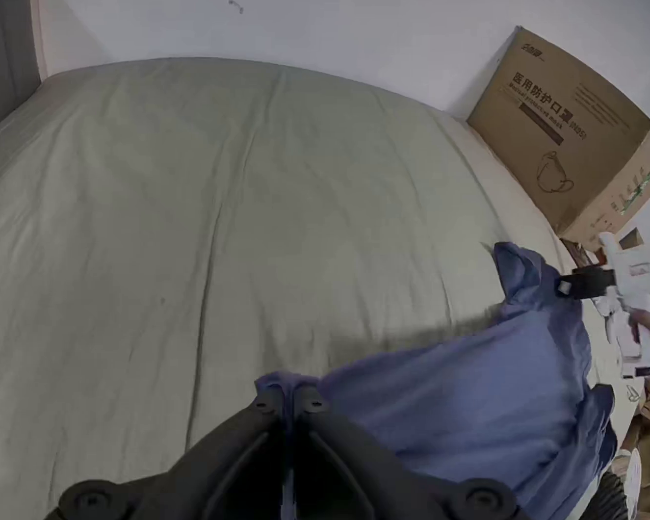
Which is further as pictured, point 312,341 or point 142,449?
point 312,341

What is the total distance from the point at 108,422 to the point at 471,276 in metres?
0.437

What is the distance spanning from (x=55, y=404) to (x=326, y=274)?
10.87 inches

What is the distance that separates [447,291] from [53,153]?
0.587 m

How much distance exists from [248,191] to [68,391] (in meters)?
0.280

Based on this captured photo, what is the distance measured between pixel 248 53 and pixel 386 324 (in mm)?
799

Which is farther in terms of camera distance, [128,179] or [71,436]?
[128,179]

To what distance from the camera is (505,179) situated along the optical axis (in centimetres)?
70.6

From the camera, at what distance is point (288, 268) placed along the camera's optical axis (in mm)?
270

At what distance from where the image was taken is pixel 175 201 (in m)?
0.275

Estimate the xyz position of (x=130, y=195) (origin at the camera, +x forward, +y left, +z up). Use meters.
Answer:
(0.261, 0.219, 0.078)

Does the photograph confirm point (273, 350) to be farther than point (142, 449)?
Yes

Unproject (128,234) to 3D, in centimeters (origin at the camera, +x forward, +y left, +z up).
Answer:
(23.3, 19.5, 2.9)

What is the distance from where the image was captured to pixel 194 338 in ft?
0.657

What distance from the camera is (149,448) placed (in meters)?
0.140

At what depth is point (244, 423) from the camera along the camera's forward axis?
0.076m

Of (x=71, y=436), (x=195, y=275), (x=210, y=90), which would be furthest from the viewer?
(x=210, y=90)

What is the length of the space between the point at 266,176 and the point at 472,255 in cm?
31.8

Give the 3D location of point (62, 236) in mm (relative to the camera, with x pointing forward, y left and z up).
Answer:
(202, 272, 30)

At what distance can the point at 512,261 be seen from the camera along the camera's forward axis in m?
0.399

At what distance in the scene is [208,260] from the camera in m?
0.246

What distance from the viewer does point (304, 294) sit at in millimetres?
259

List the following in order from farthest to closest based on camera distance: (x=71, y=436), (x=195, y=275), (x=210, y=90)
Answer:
(x=210, y=90) > (x=195, y=275) > (x=71, y=436)
